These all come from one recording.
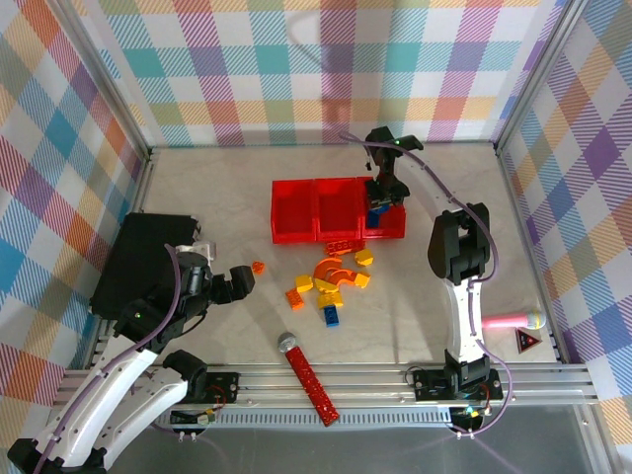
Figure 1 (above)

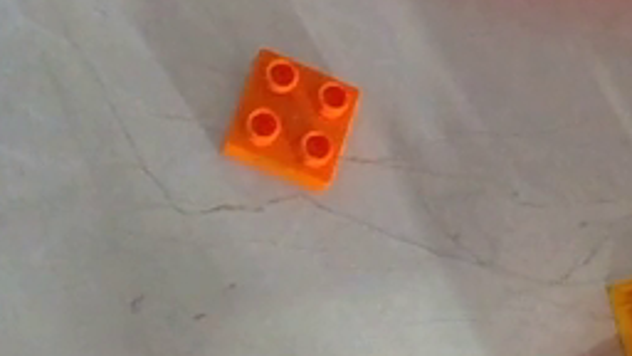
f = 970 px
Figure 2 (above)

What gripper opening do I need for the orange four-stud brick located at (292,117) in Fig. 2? 1.2 inches
